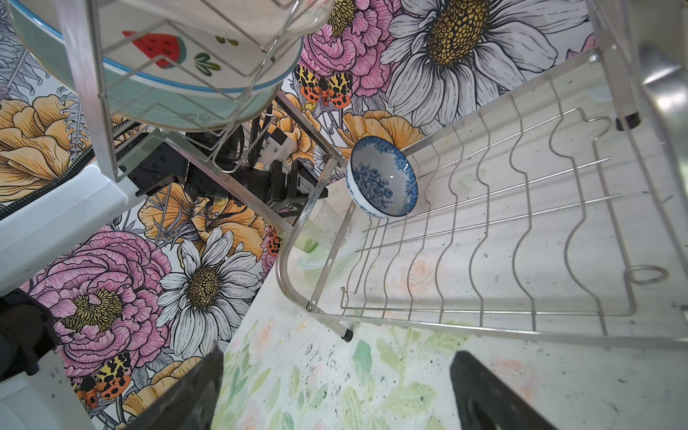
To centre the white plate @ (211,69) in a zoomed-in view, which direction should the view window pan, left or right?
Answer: left
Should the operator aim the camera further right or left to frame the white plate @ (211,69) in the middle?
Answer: left
